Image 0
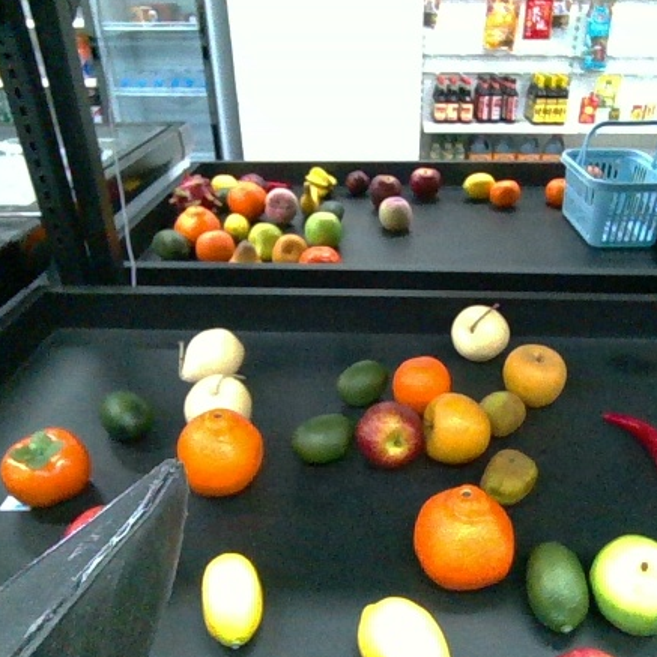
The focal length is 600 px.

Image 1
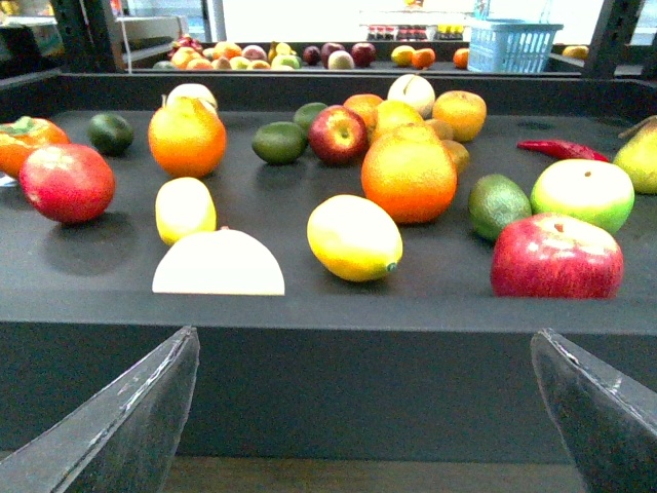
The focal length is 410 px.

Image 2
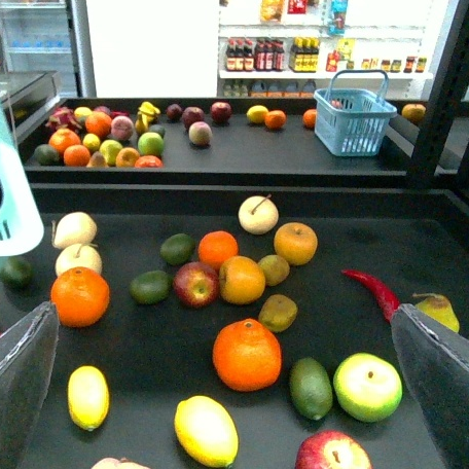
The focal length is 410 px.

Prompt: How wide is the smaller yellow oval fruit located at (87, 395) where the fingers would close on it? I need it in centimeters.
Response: 5.6 cm

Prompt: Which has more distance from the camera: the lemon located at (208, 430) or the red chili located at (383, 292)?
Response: It would be the red chili.

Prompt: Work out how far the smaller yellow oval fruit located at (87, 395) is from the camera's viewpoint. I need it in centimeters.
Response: The depth is 53.1 cm.

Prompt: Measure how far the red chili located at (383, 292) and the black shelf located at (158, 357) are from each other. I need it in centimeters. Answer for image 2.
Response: Roughly 40.2 cm in a straight line.

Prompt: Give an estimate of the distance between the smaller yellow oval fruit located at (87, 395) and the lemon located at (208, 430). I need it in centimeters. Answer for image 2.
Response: About 16.2 cm, straight-line.

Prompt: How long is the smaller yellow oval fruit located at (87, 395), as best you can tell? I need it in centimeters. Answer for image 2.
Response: About 8.4 cm, I think.

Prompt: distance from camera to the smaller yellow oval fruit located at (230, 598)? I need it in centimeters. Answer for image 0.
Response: Roughly 53.0 cm from the viewpoint.

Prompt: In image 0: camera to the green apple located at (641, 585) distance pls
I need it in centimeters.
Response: That's 51.8 cm.

